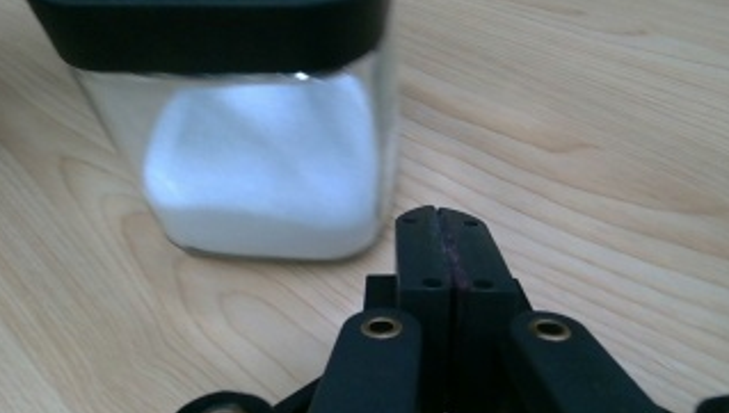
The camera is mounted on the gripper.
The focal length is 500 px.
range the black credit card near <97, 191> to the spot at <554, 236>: black credit card not visible
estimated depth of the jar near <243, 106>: 13.5 centimeters
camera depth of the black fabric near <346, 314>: can't see any black fabric
